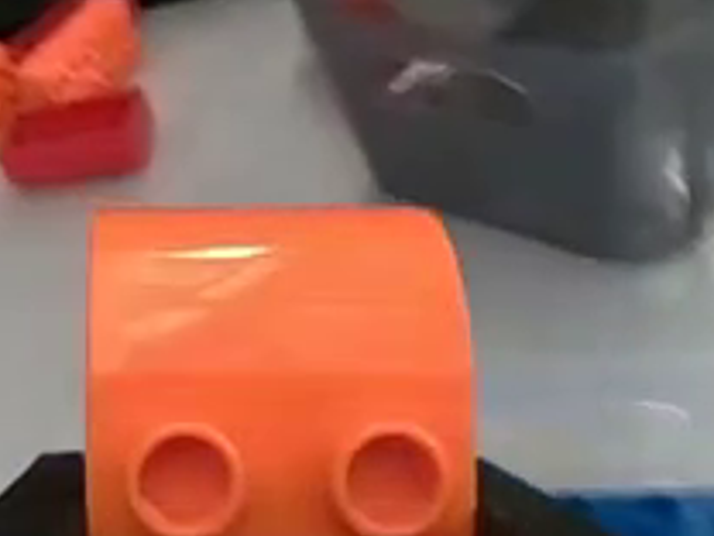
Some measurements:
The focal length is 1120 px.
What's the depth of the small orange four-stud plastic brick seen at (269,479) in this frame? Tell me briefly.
About 9.0 centimetres from the camera.
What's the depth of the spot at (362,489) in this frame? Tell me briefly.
About 9.2 centimetres from the camera.
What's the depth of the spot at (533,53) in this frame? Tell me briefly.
About 31.8 centimetres from the camera.
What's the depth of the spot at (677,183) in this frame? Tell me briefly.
About 34.3 centimetres from the camera.
